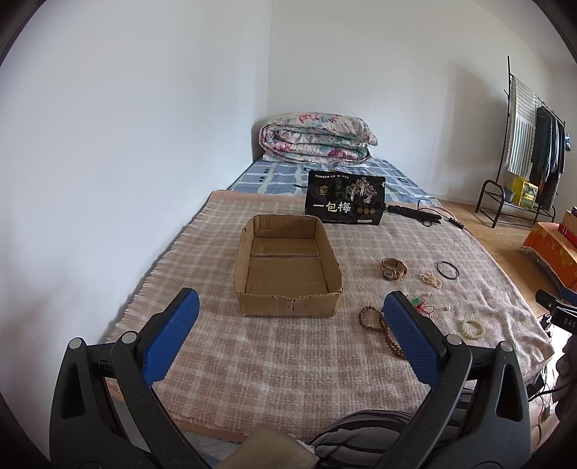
Please report the distance between the lens and pixel (x=210, y=110). (Unit: mm)

663

Please report the distance between the lens and pixel (x=135, y=185). (Unit: mm)

370

Please report the distance between the lens and pixel (x=425, y=117). (Unit: mm)

1515

Please report the distance between the lens and pixel (x=194, y=328). (Unit: mm)

318

Please report the distance between the lens and pixel (x=349, y=55). (Unit: mm)

1340

